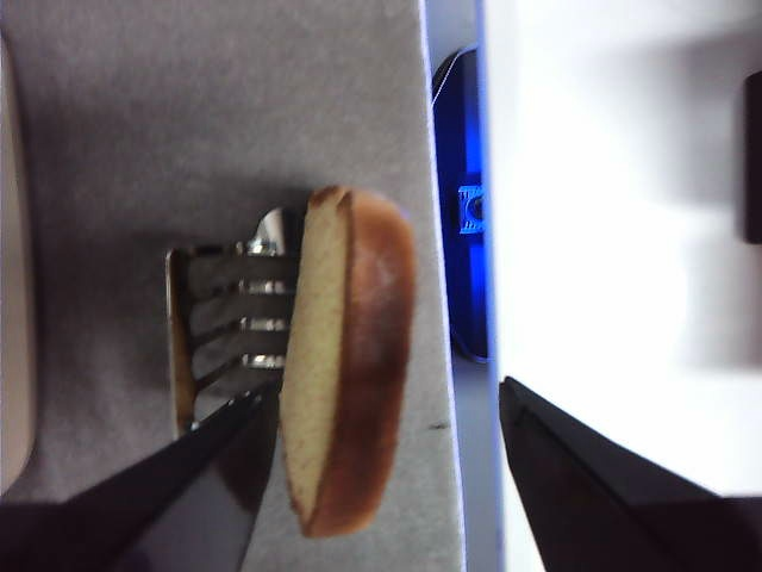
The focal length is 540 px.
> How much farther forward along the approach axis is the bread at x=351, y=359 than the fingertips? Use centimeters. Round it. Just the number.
1
